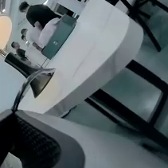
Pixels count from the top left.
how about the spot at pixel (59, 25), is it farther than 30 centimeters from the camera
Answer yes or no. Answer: yes
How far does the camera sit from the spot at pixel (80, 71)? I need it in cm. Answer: 13.9 centimeters
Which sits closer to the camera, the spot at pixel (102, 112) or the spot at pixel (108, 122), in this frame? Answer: the spot at pixel (102, 112)
